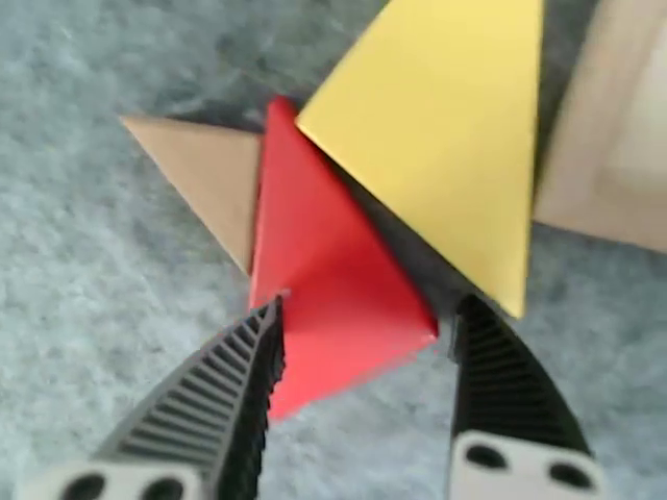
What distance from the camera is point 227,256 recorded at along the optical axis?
0.131m

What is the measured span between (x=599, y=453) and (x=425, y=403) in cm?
4.8

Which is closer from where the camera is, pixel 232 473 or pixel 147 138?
pixel 232 473

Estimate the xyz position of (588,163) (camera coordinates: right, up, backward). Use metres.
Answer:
(0.051, 0.018, -0.095)

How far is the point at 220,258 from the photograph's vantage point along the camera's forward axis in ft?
0.432

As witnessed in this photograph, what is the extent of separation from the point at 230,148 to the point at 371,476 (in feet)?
0.373

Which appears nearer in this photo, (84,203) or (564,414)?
(564,414)

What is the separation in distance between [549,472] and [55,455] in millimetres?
177

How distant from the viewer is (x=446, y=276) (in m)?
0.124

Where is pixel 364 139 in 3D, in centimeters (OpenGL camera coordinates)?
(0.7, 2.5, -10.1)

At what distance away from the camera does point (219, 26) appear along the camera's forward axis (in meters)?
0.103

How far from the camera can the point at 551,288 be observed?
11.8cm

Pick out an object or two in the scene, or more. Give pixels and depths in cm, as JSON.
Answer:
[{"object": "flat red triangle", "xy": [323, 271], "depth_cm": 11.9}, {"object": "yellow triangle", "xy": [449, 134], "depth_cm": 9.8}]

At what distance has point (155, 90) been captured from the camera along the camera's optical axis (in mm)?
111

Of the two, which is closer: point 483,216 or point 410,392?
point 483,216

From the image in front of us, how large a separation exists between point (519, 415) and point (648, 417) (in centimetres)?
6.6

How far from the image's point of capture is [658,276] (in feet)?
0.371

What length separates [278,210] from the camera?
11.4 cm
